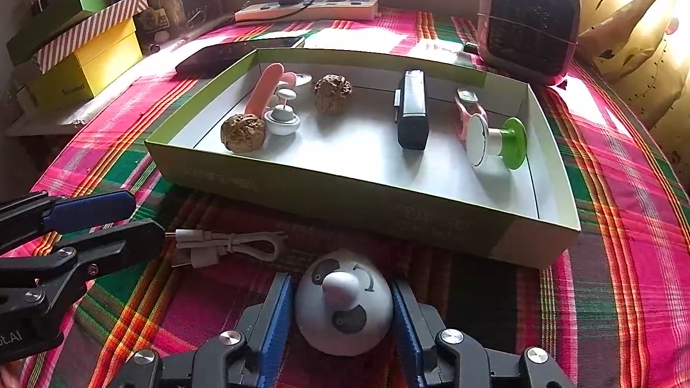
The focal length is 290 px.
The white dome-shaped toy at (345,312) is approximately 39mm in width.
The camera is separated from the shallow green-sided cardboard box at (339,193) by 129mm.
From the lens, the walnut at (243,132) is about 173mm away.
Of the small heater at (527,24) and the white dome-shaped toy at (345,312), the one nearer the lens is the white dome-shaped toy.
